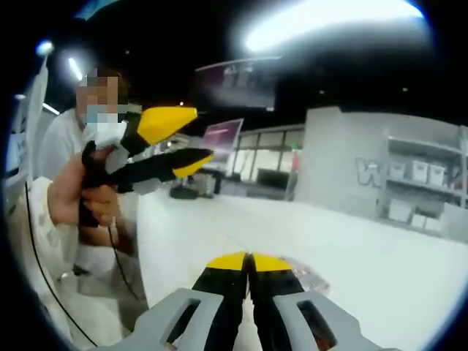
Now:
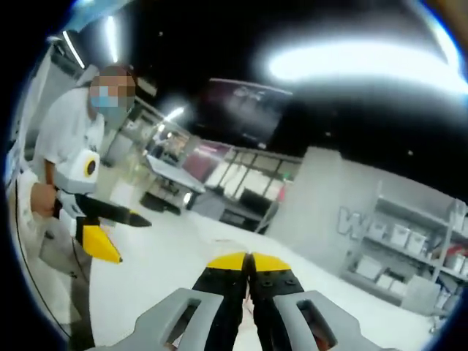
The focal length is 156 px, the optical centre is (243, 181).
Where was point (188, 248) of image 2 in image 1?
[235, 220]
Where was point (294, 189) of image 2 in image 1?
[306, 155]
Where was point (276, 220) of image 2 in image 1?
[299, 187]
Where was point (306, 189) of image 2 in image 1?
[318, 151]
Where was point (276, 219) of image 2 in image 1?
[298, 186]
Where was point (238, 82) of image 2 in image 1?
[223, 64]
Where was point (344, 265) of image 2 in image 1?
[376, 214]
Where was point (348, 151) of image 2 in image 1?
[346, 104]
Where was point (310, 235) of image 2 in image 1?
[335, 195]
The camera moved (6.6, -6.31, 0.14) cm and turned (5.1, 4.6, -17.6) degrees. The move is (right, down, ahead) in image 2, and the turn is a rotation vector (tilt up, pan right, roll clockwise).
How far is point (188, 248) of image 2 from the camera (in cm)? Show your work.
Match in image 1: (235, 220)
Lens distortion: too large to triangulate
Depth by eye ≈ 37.6 cm
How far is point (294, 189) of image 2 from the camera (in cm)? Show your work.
Match in image 1: (306, 155)
Lens distortion: small
With the camera's turn undone = (306, 155) rotated by (-5.1, -4.6, 17.6) degrees = (294, 187)
Shift in y = 187 - 189 = -2 px, too small to triangulate
Depth by eye ≈ 317.4 cm
